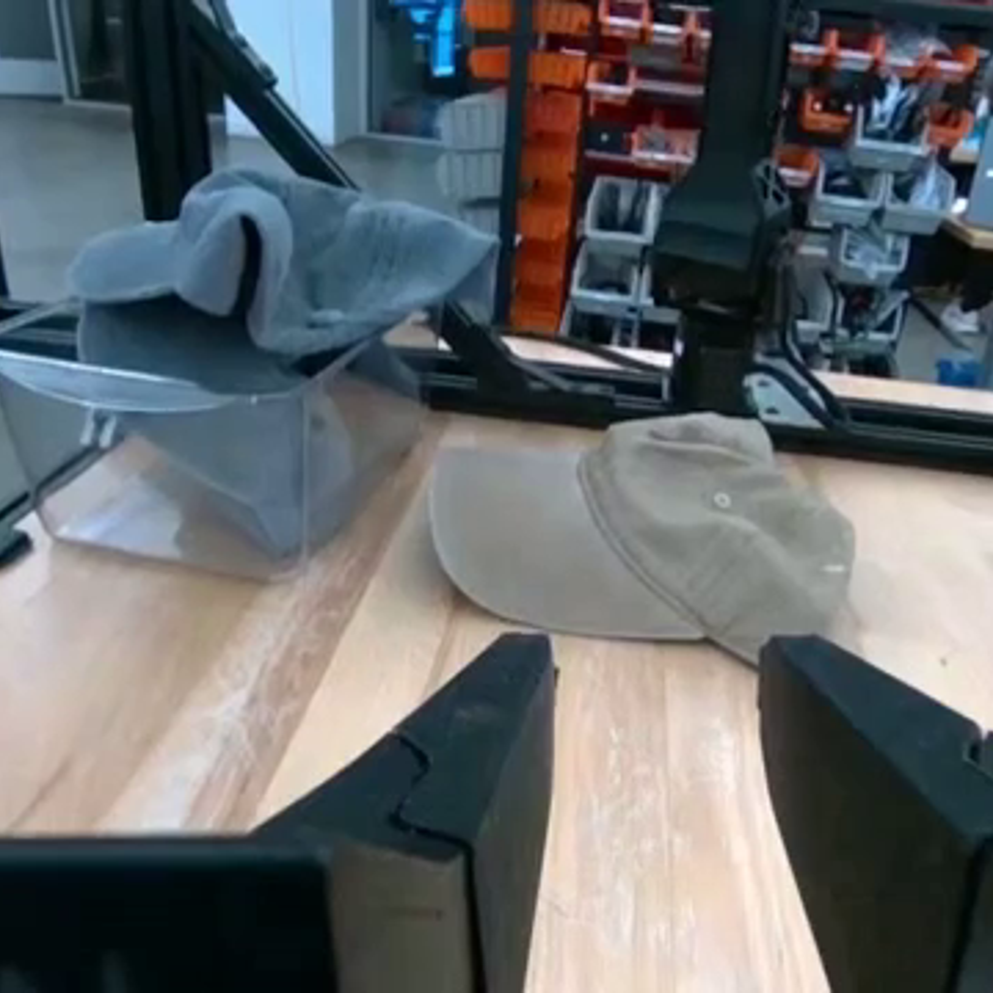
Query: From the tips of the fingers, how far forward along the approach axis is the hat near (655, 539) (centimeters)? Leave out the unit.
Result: 27.6
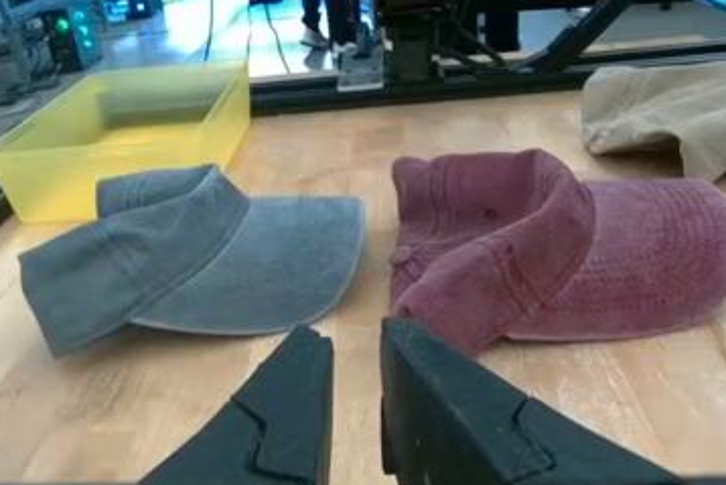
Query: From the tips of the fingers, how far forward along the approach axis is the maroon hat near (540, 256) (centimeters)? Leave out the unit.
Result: 20.7
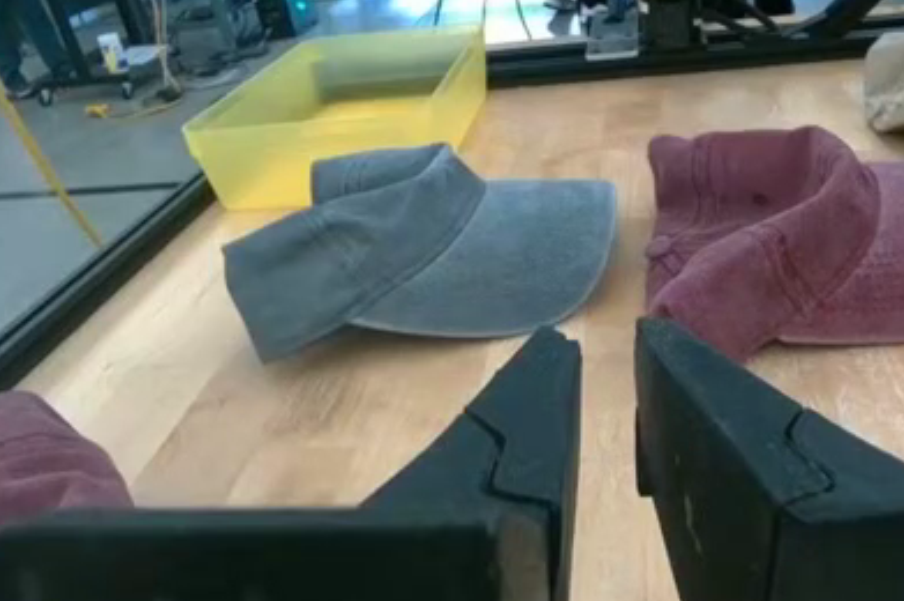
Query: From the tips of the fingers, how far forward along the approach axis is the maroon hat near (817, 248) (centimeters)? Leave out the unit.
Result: 20.7
